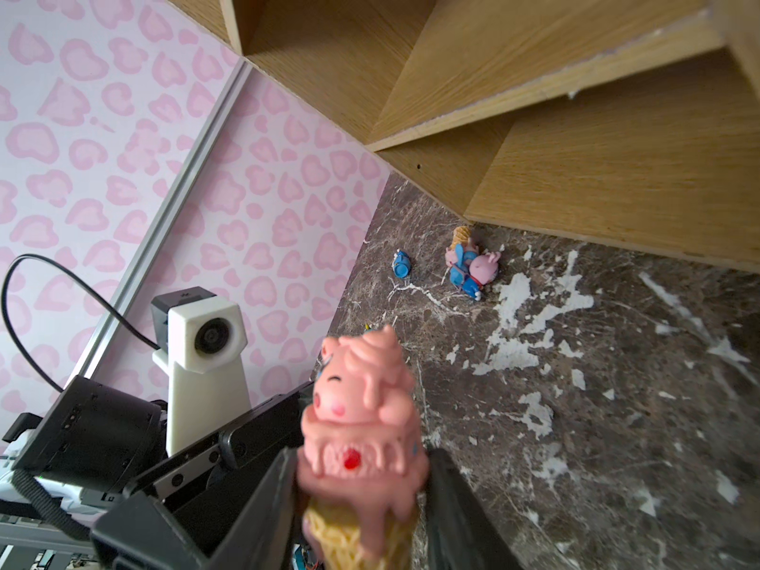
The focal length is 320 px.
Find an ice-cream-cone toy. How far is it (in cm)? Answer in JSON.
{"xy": [361, 458], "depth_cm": 7.6}
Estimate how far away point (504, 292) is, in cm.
32.7
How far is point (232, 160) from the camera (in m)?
0.698
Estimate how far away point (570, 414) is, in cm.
23.0
